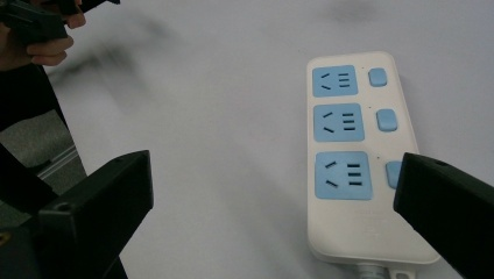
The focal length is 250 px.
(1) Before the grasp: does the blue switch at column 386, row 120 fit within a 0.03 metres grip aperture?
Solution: Yes
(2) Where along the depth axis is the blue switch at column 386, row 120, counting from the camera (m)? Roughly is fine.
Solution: About 0.17 metres
